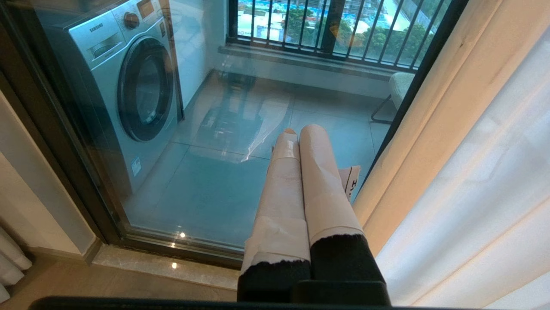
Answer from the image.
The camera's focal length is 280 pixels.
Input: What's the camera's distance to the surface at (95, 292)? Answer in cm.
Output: 109.8 cm
